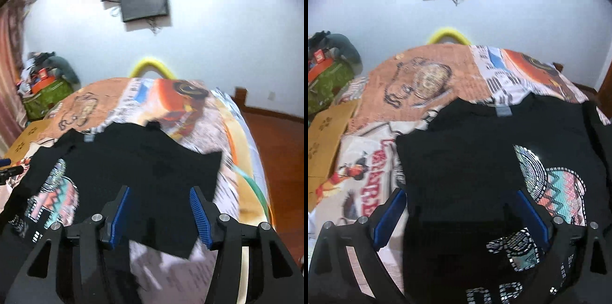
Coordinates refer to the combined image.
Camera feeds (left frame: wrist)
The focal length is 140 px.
Question: distance camera the shirt near (140, 159)
Give it in cm. Reply in plain English.
Answer: The shirt near (140, 159) sits about 25 centimetres away.

Question: Now determine: the spot at pixel (133, 189) or the spot at pixel (200, 217), which is farther from the camera? Reply in plain English.
Answer: The spot at pixel (133, 189), by depth.

Question: Which is closer to the camera if you compare the spot at pixel (133, 115) and the spot at pixel (260, 55)? Reply in plain English.
Answer: Pretty sure it's the spot at pixel (133, 115).

Question: What is the depth value of the spot at pixel (243, 79) in cm? Reply in plain English.
Answer: I'd say 102 centimetres.

Question: Tell me how far into the scene the spot at pixel (259, 169) sits, measured from the camera. Give it in cm. Reply in plain English.
Answer: 28 centimetres, roughly.

Question: Depth of the spot at pixel (152, 101) from the viewer in cm? Reply in plain English.
Answer: Depth: 50 centimetres.

Question: Now find how far the shirt near (140, 159) is from the spot at pixel (259, 169). Give it in cm. Reply in plain English.
Answer: roughly 28 centimetres

